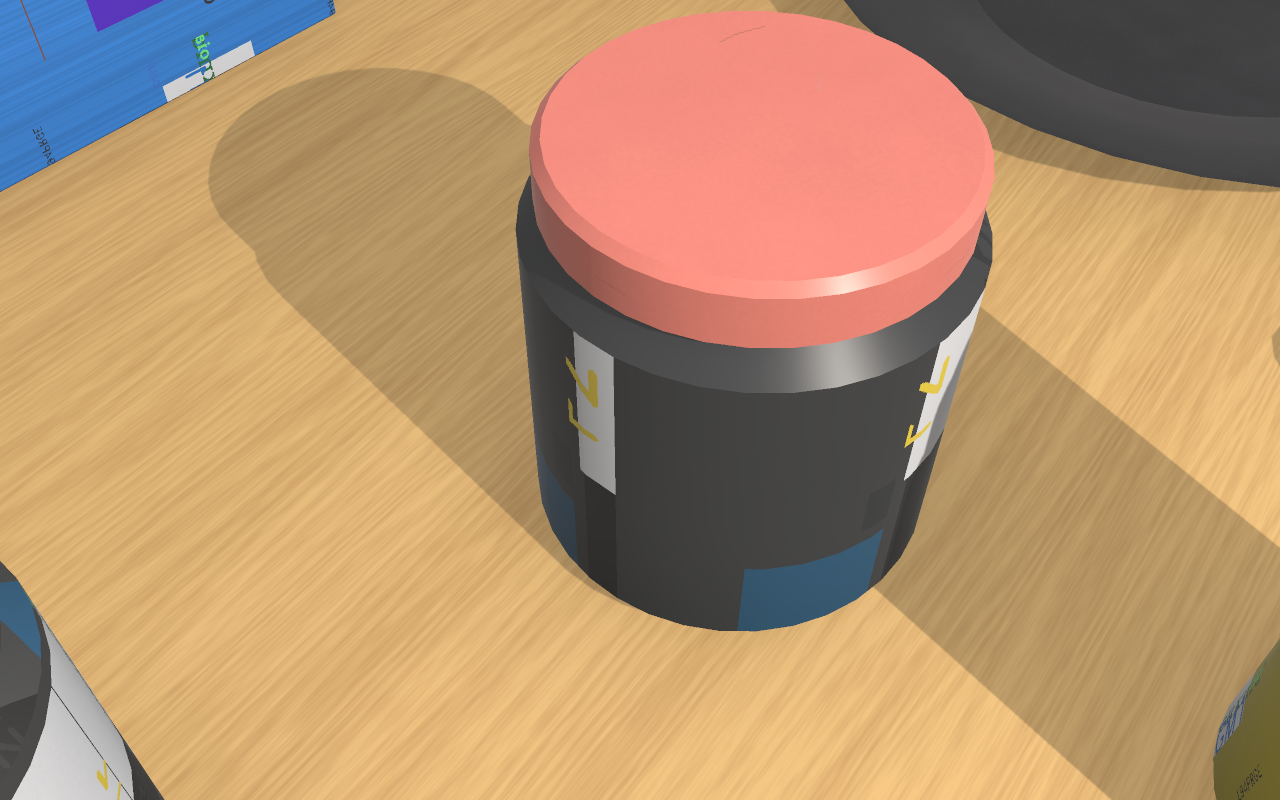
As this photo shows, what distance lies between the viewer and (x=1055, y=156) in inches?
14.88

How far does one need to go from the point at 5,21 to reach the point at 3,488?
13.5 centimetres

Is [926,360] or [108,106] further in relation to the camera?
[108,106]

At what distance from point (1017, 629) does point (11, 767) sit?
0.196 meters

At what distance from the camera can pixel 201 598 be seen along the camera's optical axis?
10.71 inches

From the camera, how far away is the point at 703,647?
10.42 inches

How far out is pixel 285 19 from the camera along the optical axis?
41.3cm

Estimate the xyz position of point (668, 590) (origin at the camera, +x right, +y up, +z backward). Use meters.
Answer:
(0.006, -0.039, -0.254)

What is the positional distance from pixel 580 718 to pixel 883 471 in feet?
0.264

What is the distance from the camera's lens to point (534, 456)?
29.9 cm

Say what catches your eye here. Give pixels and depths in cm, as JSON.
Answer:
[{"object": "jar", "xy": [747, 309], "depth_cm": 19.5}]

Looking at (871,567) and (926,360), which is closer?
(926,360)

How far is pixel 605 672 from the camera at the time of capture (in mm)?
261

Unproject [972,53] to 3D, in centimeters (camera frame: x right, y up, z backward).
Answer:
(10.6, 11.0, -39.4)

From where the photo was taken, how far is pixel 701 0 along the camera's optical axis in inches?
17.17

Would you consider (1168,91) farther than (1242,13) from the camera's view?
No

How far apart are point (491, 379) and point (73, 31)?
166 mm

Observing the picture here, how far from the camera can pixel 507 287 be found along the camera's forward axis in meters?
0.338
